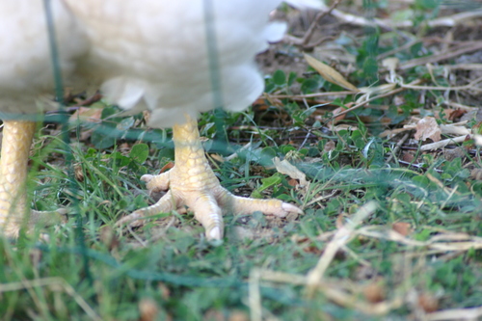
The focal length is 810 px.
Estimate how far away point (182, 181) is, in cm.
40.8
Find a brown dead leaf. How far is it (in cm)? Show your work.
Position in the image: (330, 73)
Edges: (304, 55), (359, 91)
Span in the image = sqrt((359 - 304)**2 + (91 - 55)**2) = 66 px
Physical span ~ 4.0 cm
Depth = focal length * physical span / span in the image = 810 * 4.0 / 66 = 49.1 cm
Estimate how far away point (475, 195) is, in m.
0.378
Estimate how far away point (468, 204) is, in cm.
37.6
